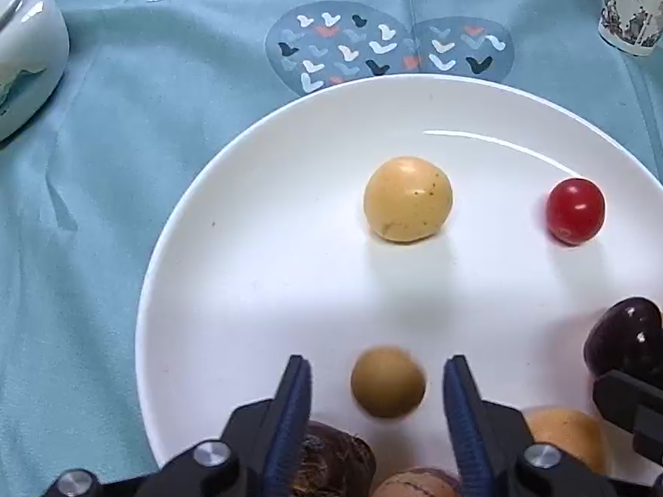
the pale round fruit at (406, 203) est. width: 0.038 meters
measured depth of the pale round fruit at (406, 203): 0.192 meters
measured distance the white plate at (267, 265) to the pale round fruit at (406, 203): 0.067 meters
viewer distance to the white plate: 0.203 meters
